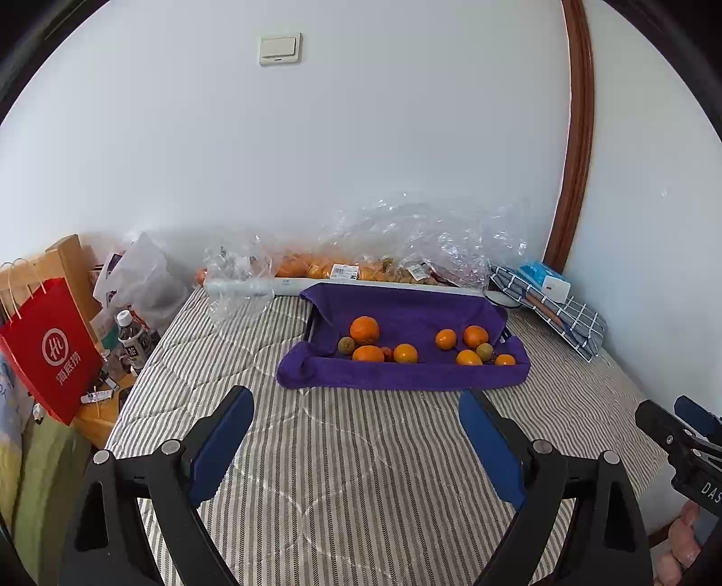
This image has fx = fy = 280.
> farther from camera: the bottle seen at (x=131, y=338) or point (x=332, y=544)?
The bottle seen at (x=131, y=338).
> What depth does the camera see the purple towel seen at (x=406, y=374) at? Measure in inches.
13.3 inches.
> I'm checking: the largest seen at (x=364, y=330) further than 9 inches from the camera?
Yes.
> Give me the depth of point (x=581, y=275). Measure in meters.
0.613 meters.
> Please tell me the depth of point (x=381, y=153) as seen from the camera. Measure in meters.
0.547 meters.
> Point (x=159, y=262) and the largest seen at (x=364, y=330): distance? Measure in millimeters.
485 millimeters.
